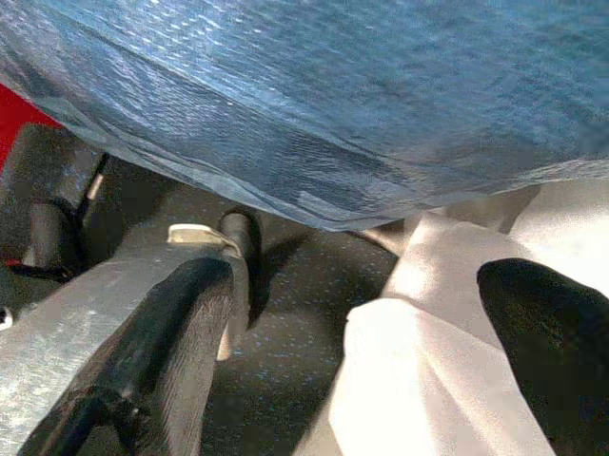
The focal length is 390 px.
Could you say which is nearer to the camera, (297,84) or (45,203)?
(297,84)

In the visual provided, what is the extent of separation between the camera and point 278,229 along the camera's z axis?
1.989 ft

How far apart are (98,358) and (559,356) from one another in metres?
0.081

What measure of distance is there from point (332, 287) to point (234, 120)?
0.506 m

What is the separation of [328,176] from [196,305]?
93 millimetres

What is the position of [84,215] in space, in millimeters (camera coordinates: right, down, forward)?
(-348, -14, 604)

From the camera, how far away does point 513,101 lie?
0.265 ft

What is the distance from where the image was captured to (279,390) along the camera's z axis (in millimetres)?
632

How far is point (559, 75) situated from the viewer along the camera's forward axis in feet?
0.240

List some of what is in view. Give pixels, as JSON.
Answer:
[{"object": "white cloth", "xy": [418, 381]}]

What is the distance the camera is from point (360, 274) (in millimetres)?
610

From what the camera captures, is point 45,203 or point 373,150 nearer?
point 373,150

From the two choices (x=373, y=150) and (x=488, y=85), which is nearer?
(x=488, y=85)

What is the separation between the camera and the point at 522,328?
8.2 centimetres

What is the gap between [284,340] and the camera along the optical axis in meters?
0.619

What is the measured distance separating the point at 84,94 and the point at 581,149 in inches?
7.75

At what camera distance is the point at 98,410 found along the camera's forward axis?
0.178 ft

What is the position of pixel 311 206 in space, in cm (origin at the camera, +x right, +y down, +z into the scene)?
(0.4, -1.1, 23.7)
